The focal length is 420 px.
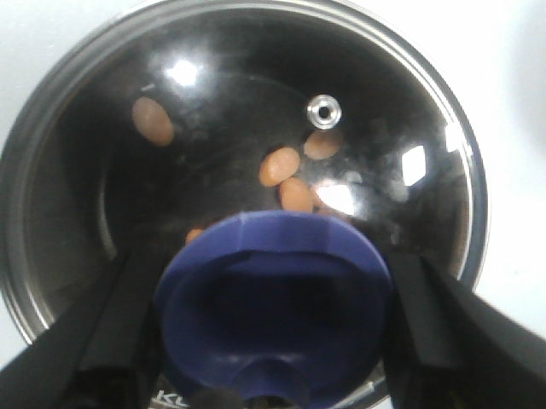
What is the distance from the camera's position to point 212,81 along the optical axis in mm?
221

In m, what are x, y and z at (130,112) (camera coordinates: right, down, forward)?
(-0.072, -0.037, 0.213)

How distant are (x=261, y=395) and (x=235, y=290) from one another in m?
0.021

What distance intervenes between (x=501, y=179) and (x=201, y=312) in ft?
0.789

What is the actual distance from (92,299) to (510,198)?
0.868 ft

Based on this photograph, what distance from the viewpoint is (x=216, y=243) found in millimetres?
87

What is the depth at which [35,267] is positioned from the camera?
5.98 inches

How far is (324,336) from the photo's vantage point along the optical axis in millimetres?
94

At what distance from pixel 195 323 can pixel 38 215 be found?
9.7cm

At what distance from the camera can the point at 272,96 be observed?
0.230 meters

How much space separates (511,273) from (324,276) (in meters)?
0.239

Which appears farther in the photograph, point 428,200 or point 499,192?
point 499,192

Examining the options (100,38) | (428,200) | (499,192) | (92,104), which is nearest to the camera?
(100,38)

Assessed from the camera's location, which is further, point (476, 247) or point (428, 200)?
point (428, 200)

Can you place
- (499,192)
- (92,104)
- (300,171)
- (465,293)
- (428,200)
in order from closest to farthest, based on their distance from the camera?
(465,293) < (92,104) < (428,200) < (300,171) < (499,192)

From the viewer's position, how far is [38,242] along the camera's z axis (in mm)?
156

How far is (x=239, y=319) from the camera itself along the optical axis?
0.304 ft

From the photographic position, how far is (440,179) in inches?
6.83

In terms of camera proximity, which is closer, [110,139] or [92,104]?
[92,104]

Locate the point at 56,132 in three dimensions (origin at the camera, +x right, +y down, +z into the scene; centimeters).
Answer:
(-7.8, -1.9, 15.1)

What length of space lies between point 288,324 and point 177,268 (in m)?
0.028

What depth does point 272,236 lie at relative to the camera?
87 millimetres

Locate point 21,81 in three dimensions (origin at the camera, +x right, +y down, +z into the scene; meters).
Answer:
(-0.130, -0.054, 0.218)
